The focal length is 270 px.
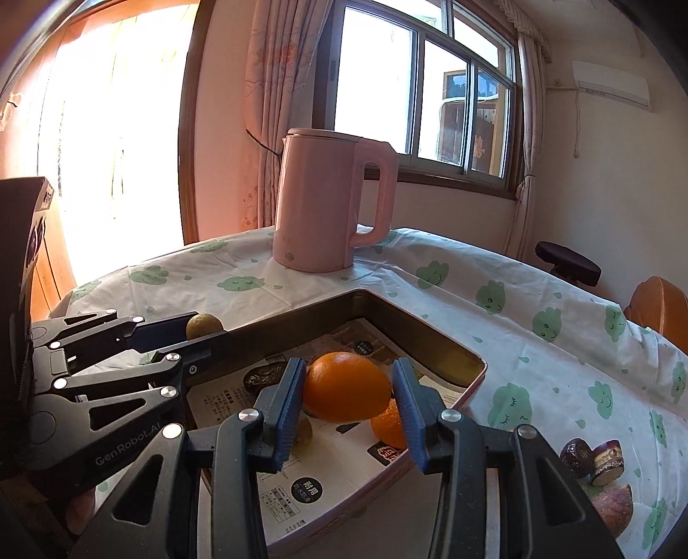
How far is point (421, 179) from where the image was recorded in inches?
51.94

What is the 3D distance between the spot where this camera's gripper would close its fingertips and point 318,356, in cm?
11.7

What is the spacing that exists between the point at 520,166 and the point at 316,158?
7.267 feet

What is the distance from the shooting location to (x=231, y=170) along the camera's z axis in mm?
866

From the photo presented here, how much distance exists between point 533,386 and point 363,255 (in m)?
0.341

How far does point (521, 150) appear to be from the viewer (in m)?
1.606

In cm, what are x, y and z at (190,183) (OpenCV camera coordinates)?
(-61.1, -44.1, 83.1)

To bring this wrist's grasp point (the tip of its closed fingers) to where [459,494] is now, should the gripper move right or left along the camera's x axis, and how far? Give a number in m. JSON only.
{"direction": "right", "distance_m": 0.025}

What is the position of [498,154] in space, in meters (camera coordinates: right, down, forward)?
(1.258, -1.181, 1.704)

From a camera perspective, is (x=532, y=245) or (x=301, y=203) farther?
(x=532, y=245)

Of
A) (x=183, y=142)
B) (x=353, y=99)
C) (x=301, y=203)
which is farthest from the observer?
(x=353, y=99)

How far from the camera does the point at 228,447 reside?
60mm

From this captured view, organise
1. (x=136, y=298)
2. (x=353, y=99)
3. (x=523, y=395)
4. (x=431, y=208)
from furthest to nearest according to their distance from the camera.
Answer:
(x=431, y=208) → (x=353, y=99) → (x=136, y=298) → (x=523, y=395)

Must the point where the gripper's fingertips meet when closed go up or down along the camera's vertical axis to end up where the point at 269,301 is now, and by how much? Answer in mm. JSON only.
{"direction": "up", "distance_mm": 30}

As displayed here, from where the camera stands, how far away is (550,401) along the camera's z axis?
0.612 feet

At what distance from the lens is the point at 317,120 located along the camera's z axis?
0.939 metres

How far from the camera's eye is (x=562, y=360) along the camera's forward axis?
0.240 m

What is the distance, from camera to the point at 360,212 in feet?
4.115

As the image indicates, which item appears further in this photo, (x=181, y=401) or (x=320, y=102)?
(x=320, y=102)

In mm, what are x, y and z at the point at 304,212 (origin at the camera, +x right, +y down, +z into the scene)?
(-62, -122, 370)

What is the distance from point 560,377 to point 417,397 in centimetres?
25.7

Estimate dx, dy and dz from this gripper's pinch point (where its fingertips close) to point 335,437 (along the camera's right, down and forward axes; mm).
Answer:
(-10, 63, 37)

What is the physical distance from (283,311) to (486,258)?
0.302 meters

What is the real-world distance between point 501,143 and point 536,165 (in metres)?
0.359

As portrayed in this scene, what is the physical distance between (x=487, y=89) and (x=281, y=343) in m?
2.311

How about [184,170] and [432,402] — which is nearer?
[432,402]

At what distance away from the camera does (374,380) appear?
0.107 metres
